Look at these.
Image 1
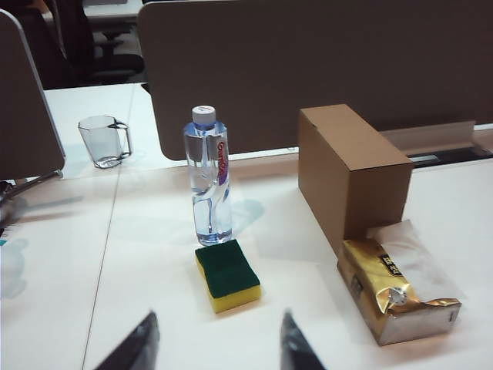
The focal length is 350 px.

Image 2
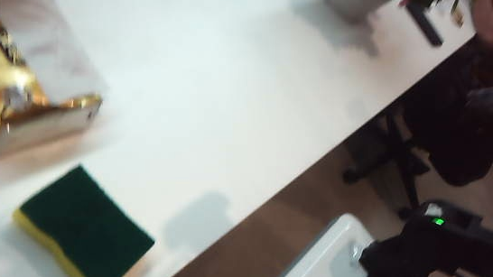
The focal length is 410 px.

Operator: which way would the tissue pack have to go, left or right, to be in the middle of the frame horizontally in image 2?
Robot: right
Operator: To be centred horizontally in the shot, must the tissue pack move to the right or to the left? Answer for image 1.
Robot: left
